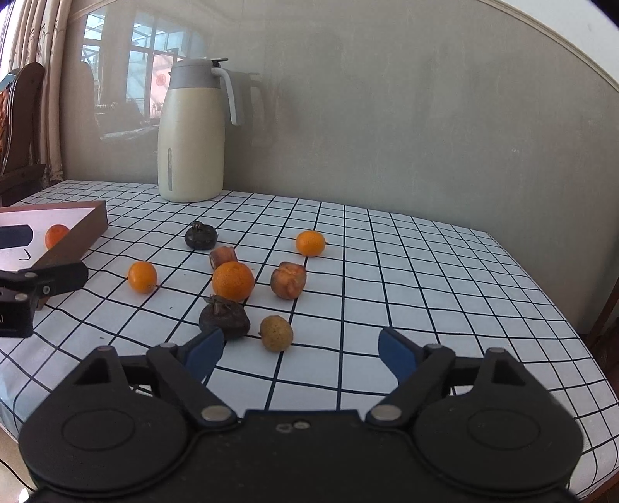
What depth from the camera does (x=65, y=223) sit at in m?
0.350

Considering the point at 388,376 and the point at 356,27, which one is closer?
the point at 388,376

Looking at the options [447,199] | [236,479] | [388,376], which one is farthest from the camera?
[447,199]

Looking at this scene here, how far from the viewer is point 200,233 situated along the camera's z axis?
342 mm

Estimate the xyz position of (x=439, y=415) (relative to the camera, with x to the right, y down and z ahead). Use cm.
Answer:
(3.0, 3.4, 5.3)

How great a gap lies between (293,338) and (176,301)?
0.117 meters

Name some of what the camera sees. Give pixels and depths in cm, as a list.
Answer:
- tray [83,228]: 30.0 cm
- yellow-green fruit [276,333]: 21.1 cm

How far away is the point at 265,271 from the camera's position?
324 millimetres

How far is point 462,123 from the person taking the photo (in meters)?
0.477

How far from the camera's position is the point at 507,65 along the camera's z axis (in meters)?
0.390

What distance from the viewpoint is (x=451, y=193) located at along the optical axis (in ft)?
1.798

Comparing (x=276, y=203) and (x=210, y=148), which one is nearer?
(x=210, y=148)

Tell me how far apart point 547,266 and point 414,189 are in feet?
1.504

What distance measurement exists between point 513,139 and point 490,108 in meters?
0.089

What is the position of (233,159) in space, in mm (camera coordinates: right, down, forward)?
(-148, -223, 584)

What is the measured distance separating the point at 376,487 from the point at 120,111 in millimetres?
820

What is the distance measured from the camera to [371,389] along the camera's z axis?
0.194 metres

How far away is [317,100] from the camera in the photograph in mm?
508
